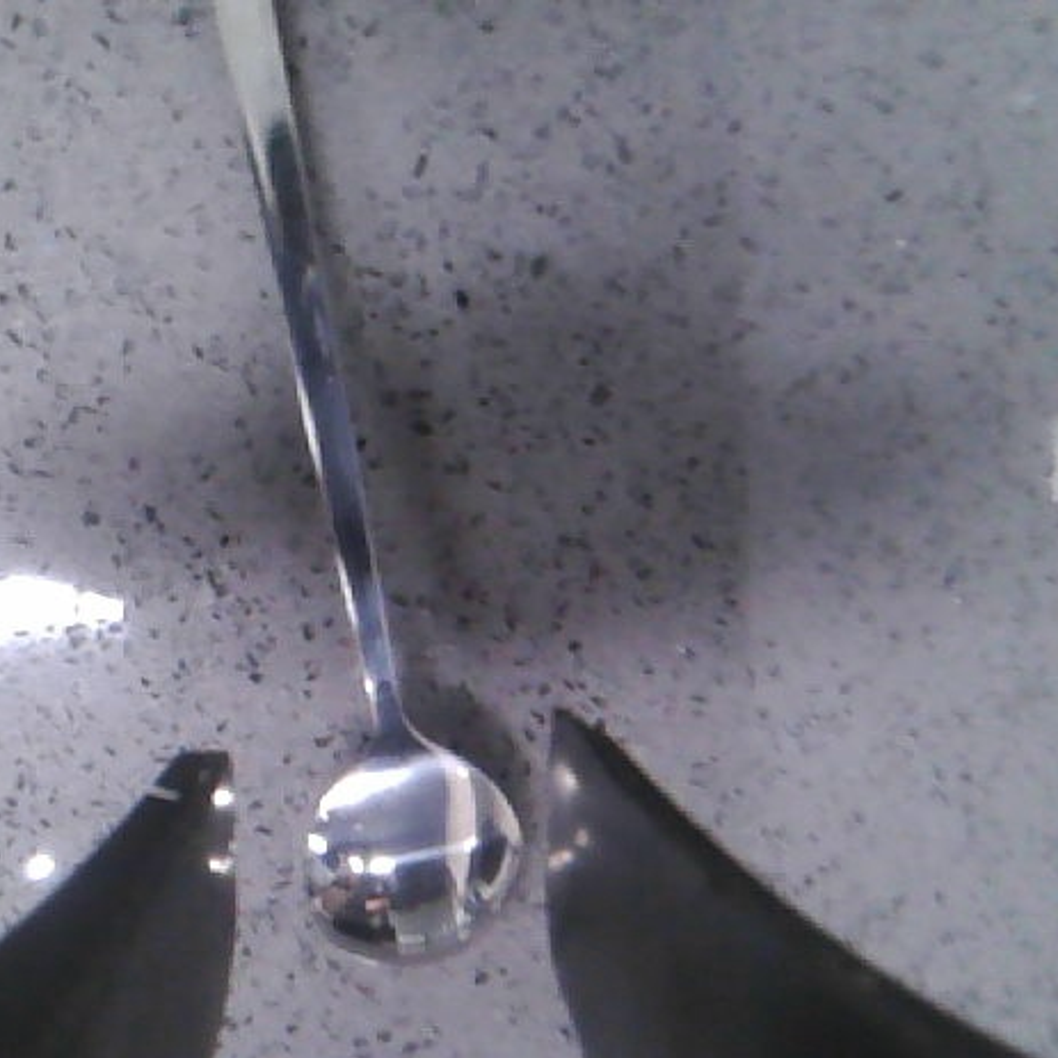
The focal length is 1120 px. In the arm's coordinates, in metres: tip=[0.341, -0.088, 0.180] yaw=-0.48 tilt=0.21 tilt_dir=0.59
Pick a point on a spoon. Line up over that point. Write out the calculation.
Spoon: at (417, 835)
Where the gripper would land: (358, 644)
Error right in the picture ≈ 0.010 m
Error up in the picture ≈ -0.034 m
Picture right, in the arm's axes = (cos(yaw), sin(yaw)) = (cos(-0.48), sin(-0.48)) = (0.887, -0.462)
Picture up, in the arm's axes = (-sin(yaw), cos(yaw)) = (0.462, 0.887)
Move = error right × picture right + error up × picture up = 0.010 × (0.887, -0.462) + (-0.034) × (0.462, 0.887) = (-0.007, -0.035) m
New position = tip + move = (0.341, -0.088) + (-0.007, -0.035) = (0.334, -0.123) m
Length of the move = √((-0.007)² + (-0.035)²) = 0.036 m
Lined up to begin with (within 0.02 m)? 0.036 ≥ 0.02, so no
